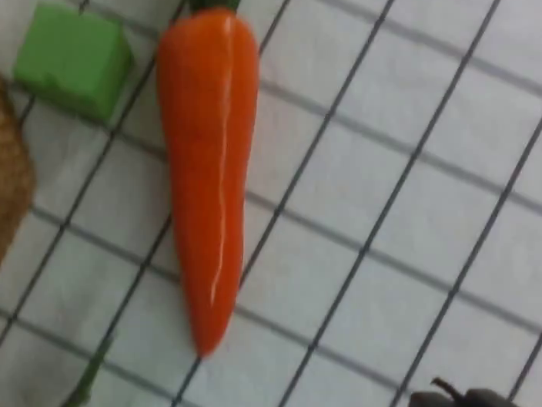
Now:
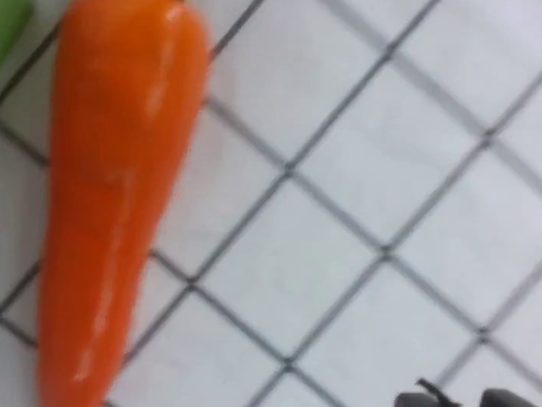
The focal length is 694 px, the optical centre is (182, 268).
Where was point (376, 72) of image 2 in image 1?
[373, 38]
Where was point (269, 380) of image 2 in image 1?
[353, 266]
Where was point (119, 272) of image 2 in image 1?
[227, 196]
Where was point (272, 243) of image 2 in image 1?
[330, 168]
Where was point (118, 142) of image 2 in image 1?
[208, 105]
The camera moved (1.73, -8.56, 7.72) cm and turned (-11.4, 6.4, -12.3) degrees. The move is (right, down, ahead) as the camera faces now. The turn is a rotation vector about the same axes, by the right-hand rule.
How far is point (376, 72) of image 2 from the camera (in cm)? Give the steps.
In image 1: (373, 38)
Lens distortion: small
Without the rotation = (373, 38) rotated by (11.4, -6.4, 12.3) degrees = (366, -75)
Shift in y = -75 - 72 = -147 px
Pixels from centre = -75 - 268 = -343 px
Depth = (focal length · move down - pixels from centre · move ahead) / shift = (694 · (-8.56) - (-343) · 7.72) / (-147) = (-5940.64 - (-2647.96)) / (-147) = -3292.68 / (-147) = 22.4 cm
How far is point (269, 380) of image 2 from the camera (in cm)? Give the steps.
In image 1: (353, 266)
Lens distortion: small
Without the rotation = (353, 266) rotated by (11.4, -6.4, 12.3) degrees = (286, 157)
Shift in y = 157 - 380 = -223 px
Pixels from centre = 157 - 268 = -111 px
Depth = (focal length · move down - pixels from centre · move ahead) / shift = (694 · (-8.56) - (-111) · 7.72) / (-223) = (-5940.64 - (-856.92)) / (-223) = -5083.72 / (-223) = 22.8 cm
